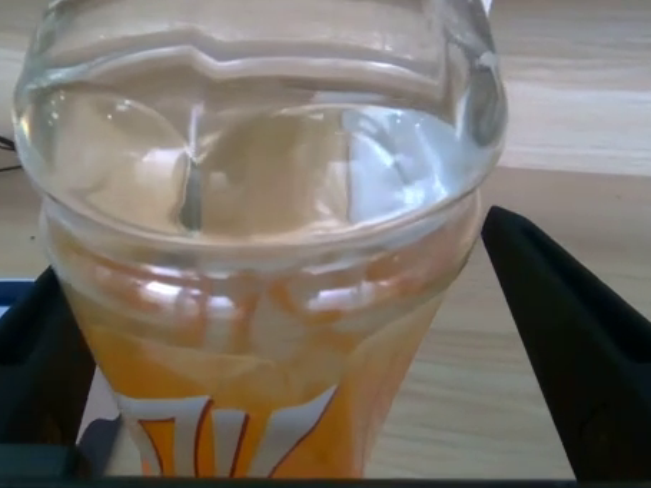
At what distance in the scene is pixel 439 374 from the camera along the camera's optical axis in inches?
9.29

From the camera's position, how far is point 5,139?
0.417 meters

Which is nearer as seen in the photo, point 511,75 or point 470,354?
point 470,354

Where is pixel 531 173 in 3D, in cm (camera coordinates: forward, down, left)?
(41.1, -5.8, -17.0)

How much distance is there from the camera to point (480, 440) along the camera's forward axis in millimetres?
209

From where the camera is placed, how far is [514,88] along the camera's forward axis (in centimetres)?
38.2

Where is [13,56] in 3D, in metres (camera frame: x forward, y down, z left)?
(0.410, -0.176, 0.293)

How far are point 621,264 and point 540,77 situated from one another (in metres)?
0.154

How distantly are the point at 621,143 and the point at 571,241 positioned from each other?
0.127 metres

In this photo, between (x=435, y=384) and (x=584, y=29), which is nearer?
(x=435, y=384)

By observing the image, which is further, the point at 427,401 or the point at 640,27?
the point at 640,27

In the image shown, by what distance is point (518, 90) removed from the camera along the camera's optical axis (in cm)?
38.3

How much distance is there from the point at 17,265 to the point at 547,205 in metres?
0.378

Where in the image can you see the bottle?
[263, 272]

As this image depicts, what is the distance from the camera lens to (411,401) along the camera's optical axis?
8.72 inches

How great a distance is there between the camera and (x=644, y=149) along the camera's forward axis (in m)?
0.402

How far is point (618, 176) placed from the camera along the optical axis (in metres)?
0.410

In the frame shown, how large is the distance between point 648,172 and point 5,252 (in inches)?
19.62
